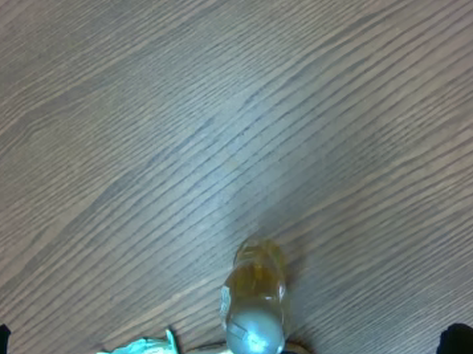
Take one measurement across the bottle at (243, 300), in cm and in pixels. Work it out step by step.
Real size ≈ 3.8 cm
Opposite edges: (221, 300), (285, 300)
Size in the image = 285 - 221 = 64 px
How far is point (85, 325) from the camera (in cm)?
40.7
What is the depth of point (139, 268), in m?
0.402
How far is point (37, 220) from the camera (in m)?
0.409
